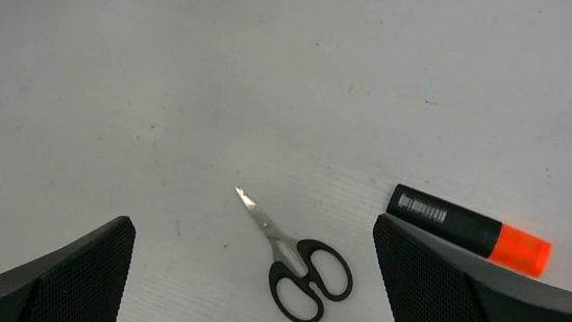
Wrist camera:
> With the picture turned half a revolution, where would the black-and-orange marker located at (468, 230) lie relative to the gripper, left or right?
left
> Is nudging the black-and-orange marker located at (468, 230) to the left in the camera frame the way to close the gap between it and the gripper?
yes
